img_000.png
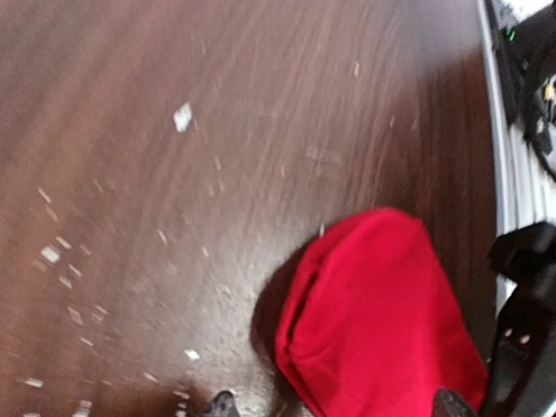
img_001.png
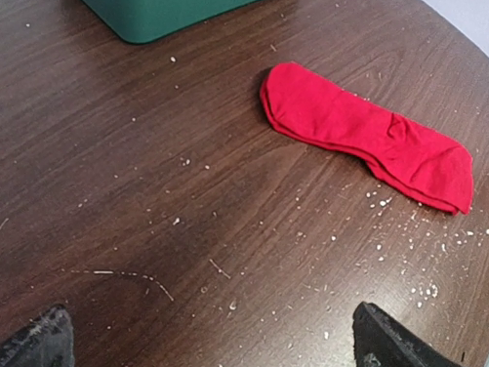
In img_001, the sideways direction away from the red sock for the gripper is left.
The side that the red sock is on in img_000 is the right.
